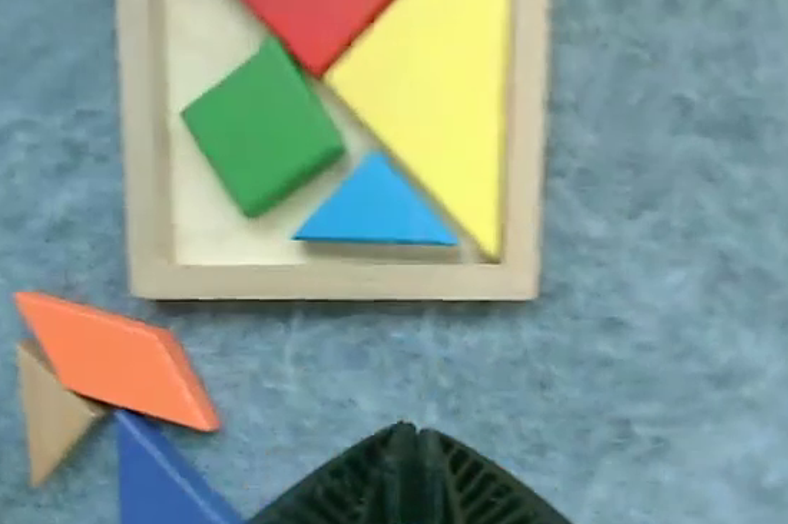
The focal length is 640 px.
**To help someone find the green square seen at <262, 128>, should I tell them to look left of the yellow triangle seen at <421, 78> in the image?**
Yes

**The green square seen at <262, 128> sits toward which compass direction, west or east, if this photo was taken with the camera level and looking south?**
East

